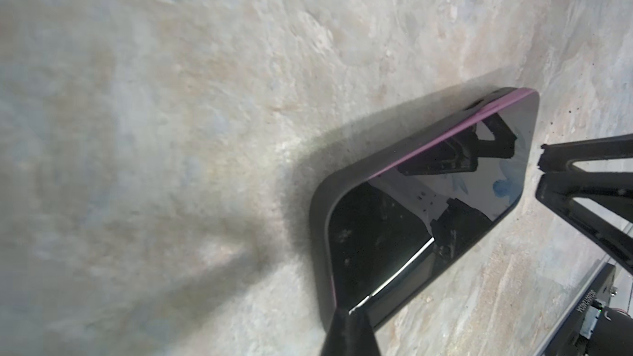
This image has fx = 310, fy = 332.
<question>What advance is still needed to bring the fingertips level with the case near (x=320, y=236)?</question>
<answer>Approx. 2.1 cm</answer>
